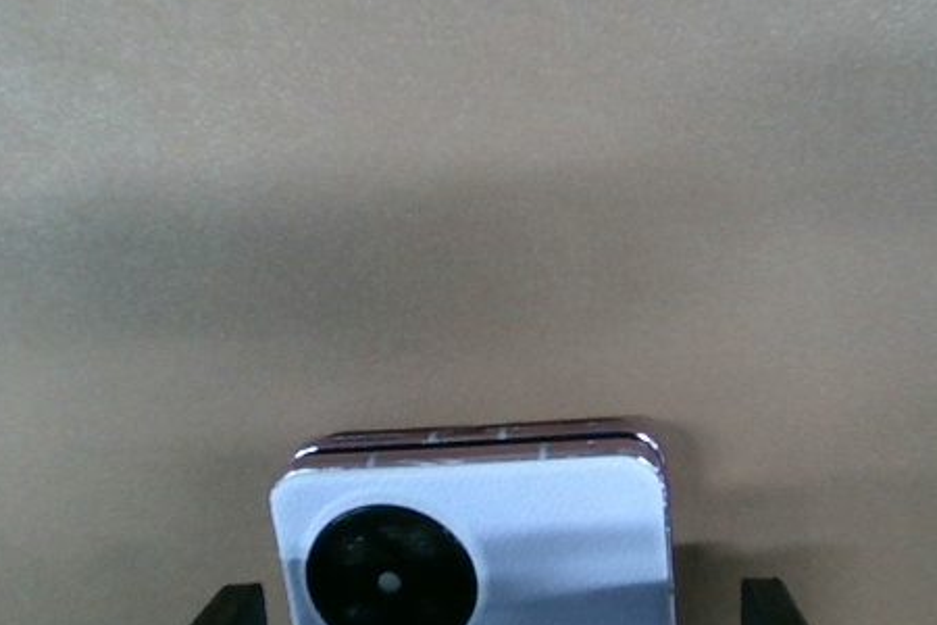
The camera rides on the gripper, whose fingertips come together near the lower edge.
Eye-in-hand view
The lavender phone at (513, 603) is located 0.8 inches from the end effector's fingertips.
